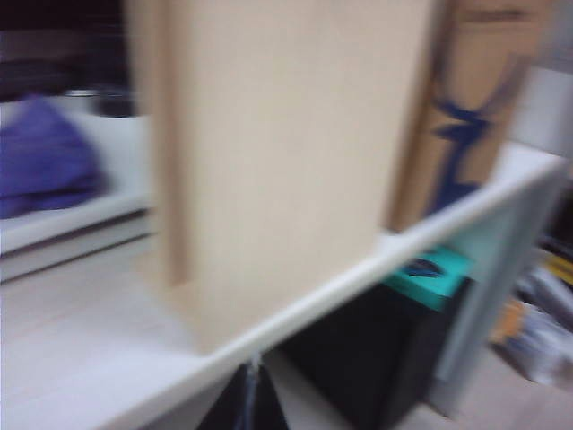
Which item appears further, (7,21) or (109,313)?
(7,21)

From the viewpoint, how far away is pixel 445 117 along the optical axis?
0.396 meters

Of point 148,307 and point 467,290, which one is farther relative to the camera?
point 467,290

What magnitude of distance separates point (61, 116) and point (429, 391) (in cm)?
96.5

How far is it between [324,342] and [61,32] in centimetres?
76.2

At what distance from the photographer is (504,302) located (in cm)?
83.5

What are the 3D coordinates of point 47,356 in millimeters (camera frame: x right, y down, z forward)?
(-164, 97, 283)

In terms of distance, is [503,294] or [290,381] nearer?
[503,294]

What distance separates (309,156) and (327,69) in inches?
2.25

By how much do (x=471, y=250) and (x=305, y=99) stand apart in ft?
2.379

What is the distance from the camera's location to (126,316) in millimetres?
318

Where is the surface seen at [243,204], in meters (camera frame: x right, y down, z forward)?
(-0.027, -0.007, 0.255)

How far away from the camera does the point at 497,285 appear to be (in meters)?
0.831

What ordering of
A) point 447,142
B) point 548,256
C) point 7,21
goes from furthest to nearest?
point 548,256 > point 7,21 > point 447,142

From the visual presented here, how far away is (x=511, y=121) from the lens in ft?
1.644

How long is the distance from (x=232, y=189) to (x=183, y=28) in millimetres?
90

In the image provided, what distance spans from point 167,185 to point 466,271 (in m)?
0.748

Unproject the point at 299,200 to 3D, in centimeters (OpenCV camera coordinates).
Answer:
(0.9, -1.0, 29.1)

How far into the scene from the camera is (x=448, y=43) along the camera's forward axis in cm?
35.2

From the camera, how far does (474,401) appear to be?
0.981 m

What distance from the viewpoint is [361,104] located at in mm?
295

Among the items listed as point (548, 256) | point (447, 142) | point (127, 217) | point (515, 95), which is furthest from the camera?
point (548, 256)

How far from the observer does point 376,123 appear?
31.7 centimetres
